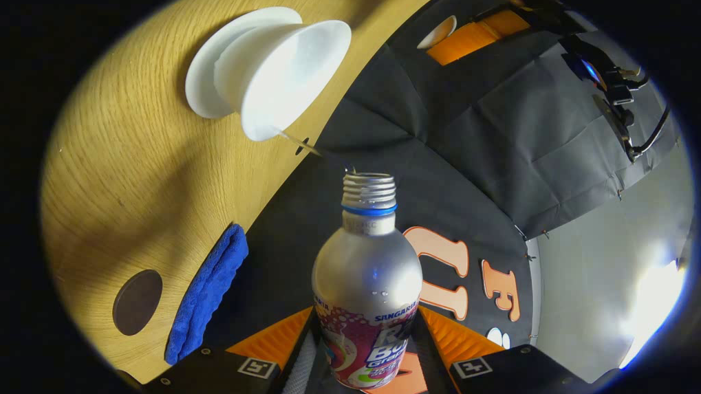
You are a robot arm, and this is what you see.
Q1. Compute the norm of the vector from point (241,324) to point (415,72). Measure in inches. Just the number.
A1. 42.3

Q2. Estimate, in the real 3D scene, the distance from point (249,354) to point (355,145). Measure in inches. Just the number.
A2. 30.4

Q3. Tell me the depth offset from point (249,354) to point (294,213). Measure in inches. Just the number.
A3. 19.1

Q4. Quick one: depth of point (241,324)? Measure in inches. Just the number.
A4. 14.3

Q5. Which one is more distant from the lens: point (370,353) or point (355,145)?
A5. point (355,145)

